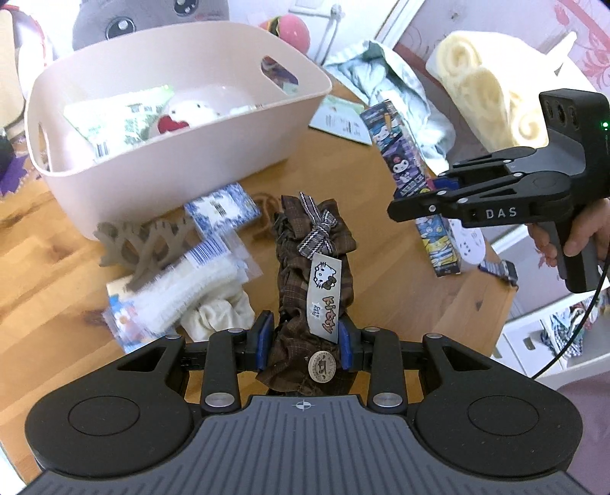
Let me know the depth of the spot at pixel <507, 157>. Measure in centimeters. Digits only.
18.2

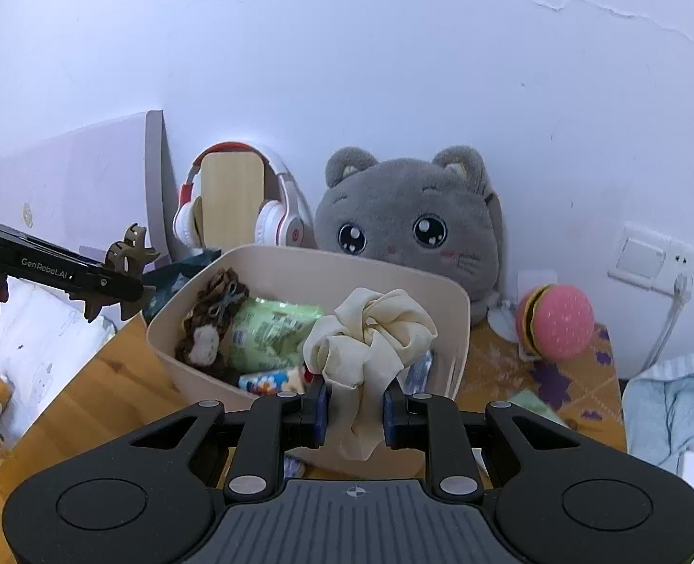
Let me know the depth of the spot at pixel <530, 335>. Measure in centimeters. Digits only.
37.4

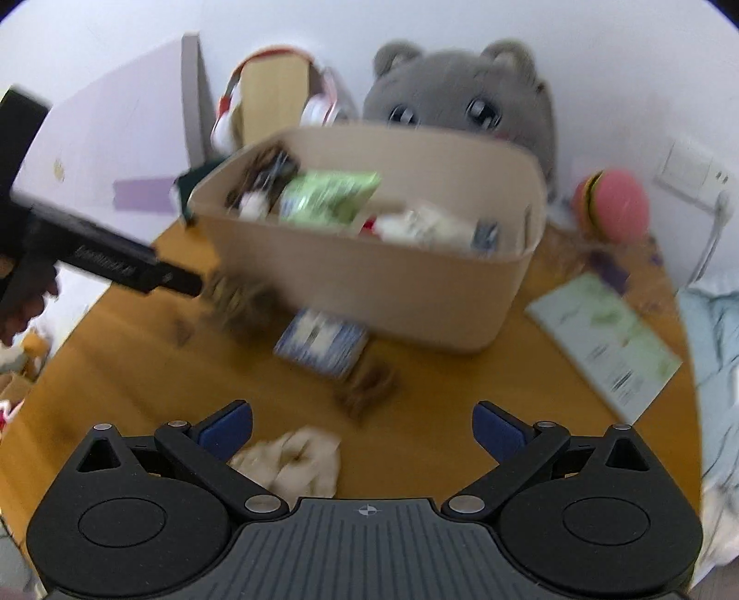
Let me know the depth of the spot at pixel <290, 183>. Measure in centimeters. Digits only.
34.0

